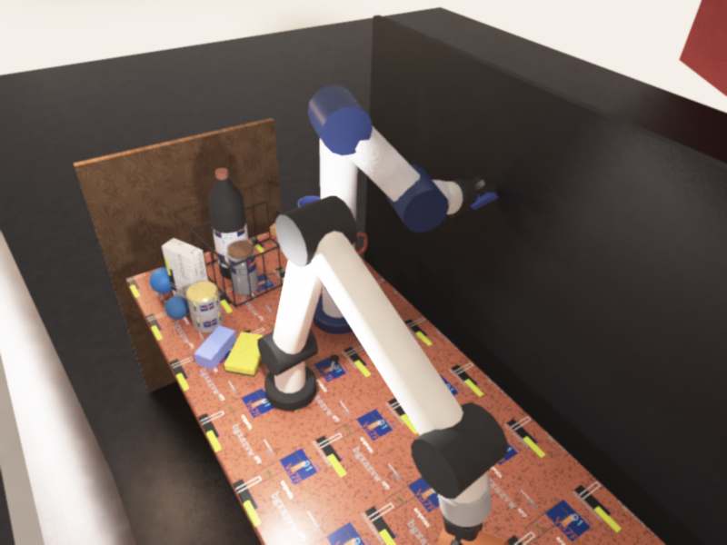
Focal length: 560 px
Looking through the camera, the spot at <409, 368> is about 75 centimetres away.
The ball near <161, 281> lies at roughly 145 centimetres from the camera.
The jar near <240, 271> appears at a camera distance of 143 centimetres.
